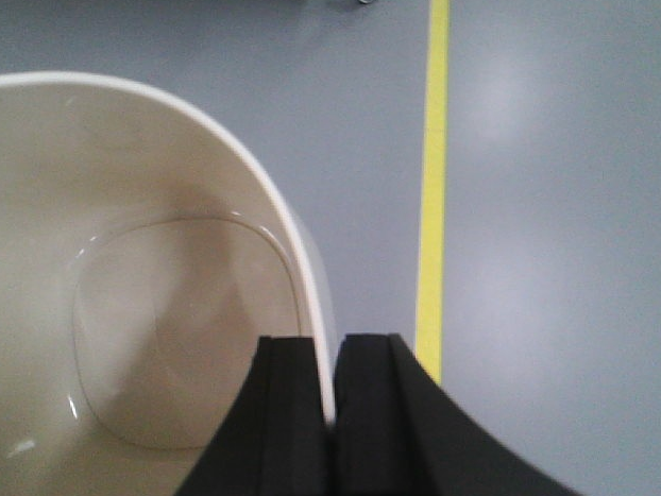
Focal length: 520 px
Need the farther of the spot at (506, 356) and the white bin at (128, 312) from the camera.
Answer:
The spot at (506, 356)
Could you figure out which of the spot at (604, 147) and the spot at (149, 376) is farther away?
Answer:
The spot at (604, 147)
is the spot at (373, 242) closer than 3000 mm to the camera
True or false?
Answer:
True
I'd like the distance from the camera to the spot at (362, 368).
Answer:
~108 mm
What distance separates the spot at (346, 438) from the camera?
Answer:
~95 mm
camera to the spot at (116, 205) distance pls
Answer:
~233 mm
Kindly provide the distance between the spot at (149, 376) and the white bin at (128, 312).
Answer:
~34 mm
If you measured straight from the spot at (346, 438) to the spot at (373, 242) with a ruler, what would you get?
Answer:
~1197 mm
